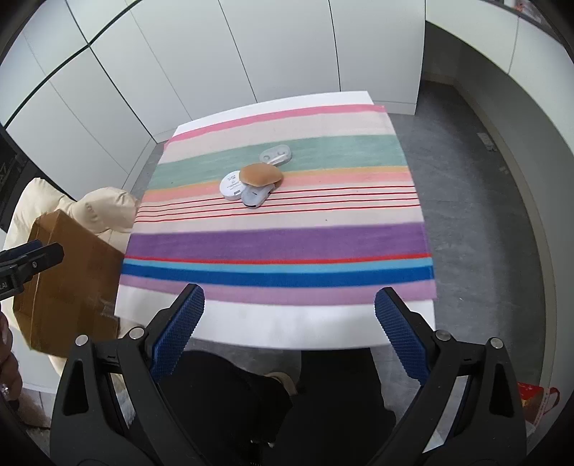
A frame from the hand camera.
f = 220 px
Point (413, 231) is at a depth of 27.9 cm.
Relative to the camera, the round white case at (232, 185) sits at a depth of 36.5 cm.
The depth of the striped cloth at (280, 240) is 31.7 cm.
Between the pale grey oval case at (275, 155) and point (347, 60), the greater distance from the camera belongs to point (347, 60).
The Euclidean distance from the pale grey oval case at (275, 155) to point (347, 60) measures 85.8 cm.
Point (213, 98) sits 108.8 cm from the camera.
